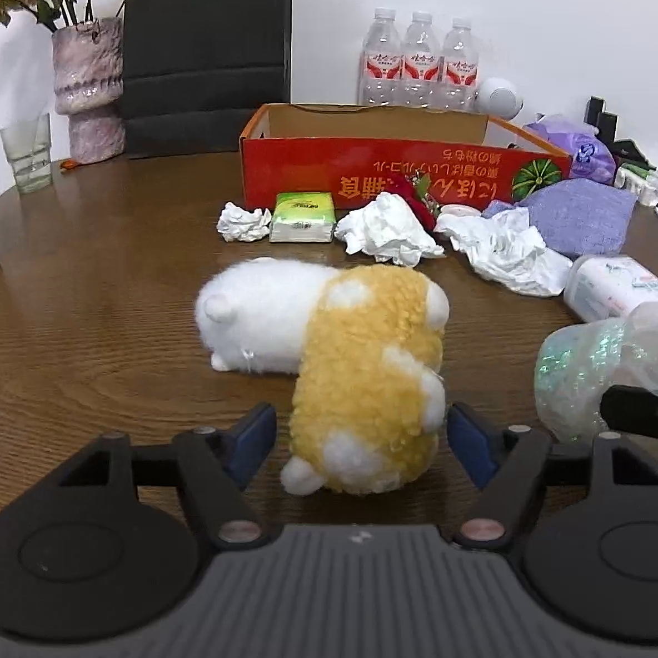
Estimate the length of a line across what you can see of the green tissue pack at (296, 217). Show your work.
Real span ≈ 4.9 cm
Endpoints: (272, 217), (335, 217)
Apparent span = 335 − 272 = 63 px
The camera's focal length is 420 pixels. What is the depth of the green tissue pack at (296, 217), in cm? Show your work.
Distance = focal length × real span / apparent span = 420 × 4.9 / 63 = 32.7 cm
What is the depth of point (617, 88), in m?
0.629
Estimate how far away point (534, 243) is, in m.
0.260
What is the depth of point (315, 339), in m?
0.149
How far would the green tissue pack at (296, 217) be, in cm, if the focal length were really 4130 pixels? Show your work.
Distance = focal length × real span / apparent span = 4130 × 4.9 / 63 = 321.2 cm
